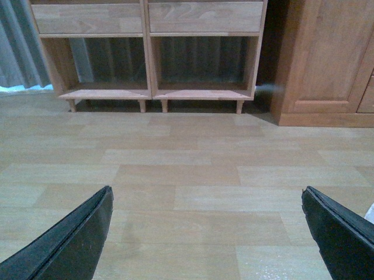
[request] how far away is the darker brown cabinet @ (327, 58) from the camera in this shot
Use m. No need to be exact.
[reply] 1.09
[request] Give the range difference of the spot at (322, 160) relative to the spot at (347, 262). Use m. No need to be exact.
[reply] 0.91
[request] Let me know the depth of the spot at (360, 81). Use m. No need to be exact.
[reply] 1.13
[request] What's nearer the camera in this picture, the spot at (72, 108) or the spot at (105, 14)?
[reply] spot at (105, 14)
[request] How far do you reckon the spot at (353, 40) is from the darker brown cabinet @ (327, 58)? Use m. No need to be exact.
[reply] 0.12
